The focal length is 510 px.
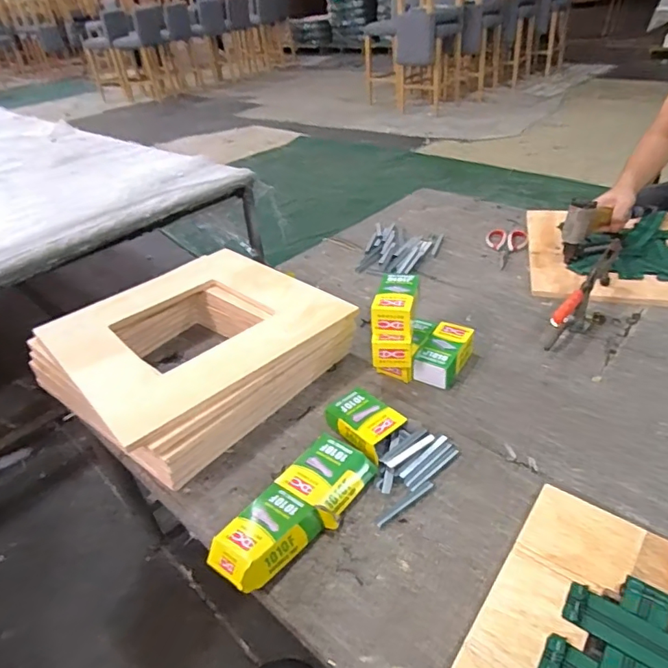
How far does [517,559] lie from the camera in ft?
1.977

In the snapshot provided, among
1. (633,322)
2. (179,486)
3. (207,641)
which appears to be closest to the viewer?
(179,486)

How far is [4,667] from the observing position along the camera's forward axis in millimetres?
1073

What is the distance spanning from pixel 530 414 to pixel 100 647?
100.5 cm

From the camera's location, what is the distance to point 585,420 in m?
0.788

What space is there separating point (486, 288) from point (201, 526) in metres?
0.764

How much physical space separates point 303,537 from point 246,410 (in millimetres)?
219

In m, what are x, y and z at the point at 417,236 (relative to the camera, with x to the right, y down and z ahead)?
(0.217, -0.254, 1.329)

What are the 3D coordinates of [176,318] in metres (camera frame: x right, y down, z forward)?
(-0.319, -0.031, 1.032)

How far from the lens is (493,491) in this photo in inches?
27.39

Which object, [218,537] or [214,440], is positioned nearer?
[218,537]

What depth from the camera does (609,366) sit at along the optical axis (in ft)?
2.881

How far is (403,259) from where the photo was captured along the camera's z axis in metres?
1.238

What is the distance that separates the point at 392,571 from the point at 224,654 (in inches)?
25.96

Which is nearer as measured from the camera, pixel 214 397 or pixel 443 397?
pixel 214 397

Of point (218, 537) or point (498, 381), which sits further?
point (498, 381)

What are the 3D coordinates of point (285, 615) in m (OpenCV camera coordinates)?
(-0.055, 0.323, 0.586)

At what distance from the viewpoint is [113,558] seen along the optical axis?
4.157 feet

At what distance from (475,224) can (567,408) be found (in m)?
0.693

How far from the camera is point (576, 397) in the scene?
0.828m

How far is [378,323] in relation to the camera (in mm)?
834

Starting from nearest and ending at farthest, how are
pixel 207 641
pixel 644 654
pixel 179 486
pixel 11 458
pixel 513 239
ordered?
1. pixel 644 654
2. pixel 179 486
3. pixel 207 641
4. pixel 513 239
5. pixel 11 458

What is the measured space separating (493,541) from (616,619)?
0.145 m
